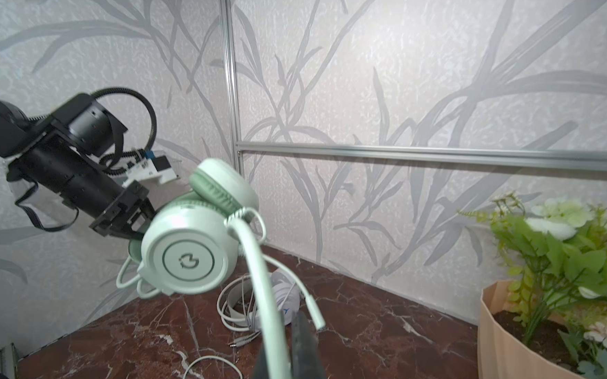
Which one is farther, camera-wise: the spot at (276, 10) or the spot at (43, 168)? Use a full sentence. Of the spot at (276, 10) and the spot at (43, 168), the one with the larger depth is the spot at (276, 10).
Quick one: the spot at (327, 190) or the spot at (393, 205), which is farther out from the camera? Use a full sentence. Ranking the spot at (393, 205) and the spot at (327, 190) by depth, the farther comes out as the spot at (327, 190).
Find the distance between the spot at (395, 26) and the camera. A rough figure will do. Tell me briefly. The spot at (395, 26) is at a depth of 60 cm.
